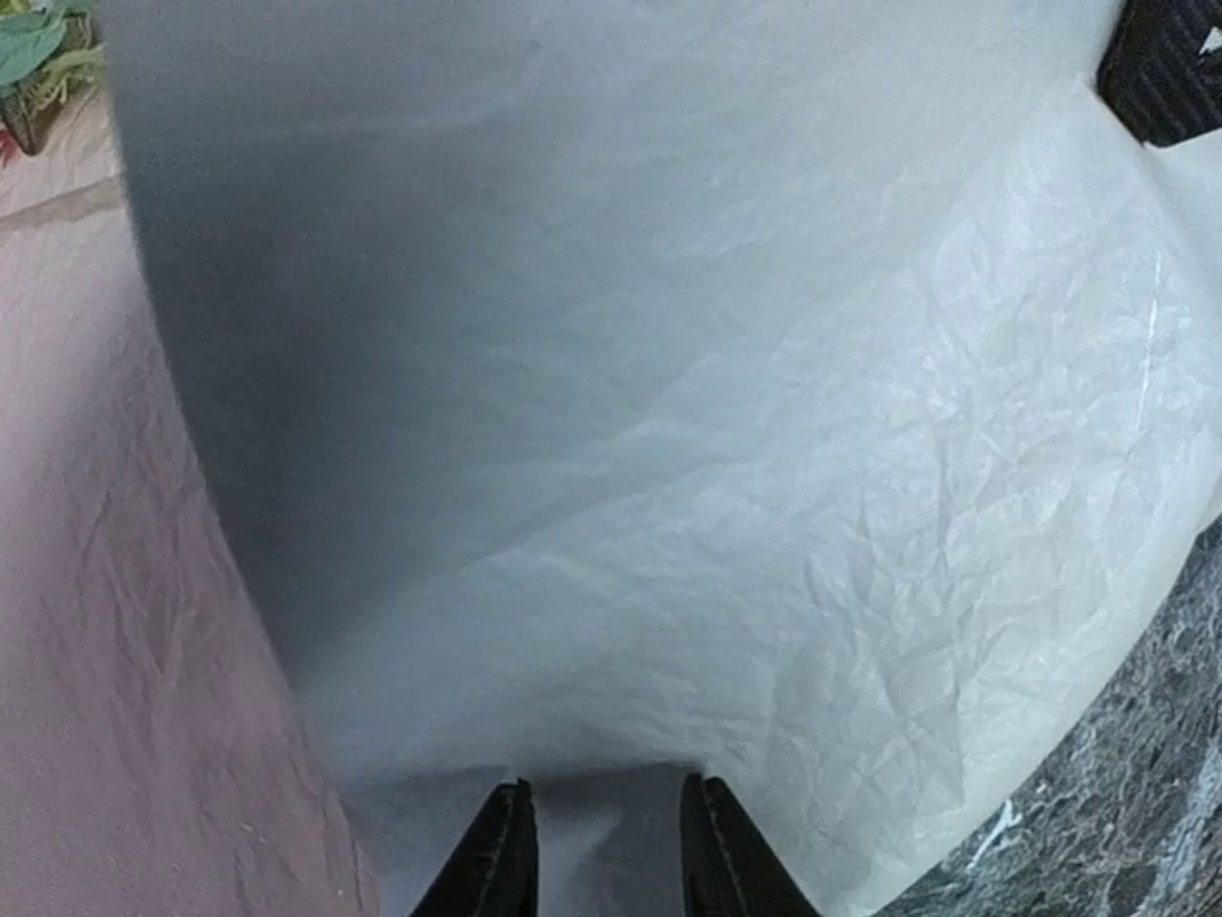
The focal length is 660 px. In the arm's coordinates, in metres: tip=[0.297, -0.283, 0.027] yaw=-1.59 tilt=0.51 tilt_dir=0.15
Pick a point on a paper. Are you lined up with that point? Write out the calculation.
Paper: at (711, 386)
Going straight down, the gripper lands at: (610, 807)
Gap right in the image: about 0.016 m
Gap up in the image: about 0.064 m
Image right, in the arm's axes = (cos(yaw), sin(yaw)) = (cos(-1.59), sin(-1.59)) = (-0.019, -1.000)
Image up, in the arm's axes = (-sin(yaw), cos(yaw)) = (1.000, -0.019)
Move = gap right * image right + gap up * image up = 0.016 * (-0.019, -1.000) + 0.064 * (1.000, -0.019) = (0.064, -0.017) m
New position = tip + move = (0.297, -0.283) + (0.064, -0.017) = (0.361, -0.300) m
Distance to move = sqrt(0.064^2 + (-0.017)^2) = 0.066 m
Lined up (within 0.02 m)? 0.066 >= 0.02, so no
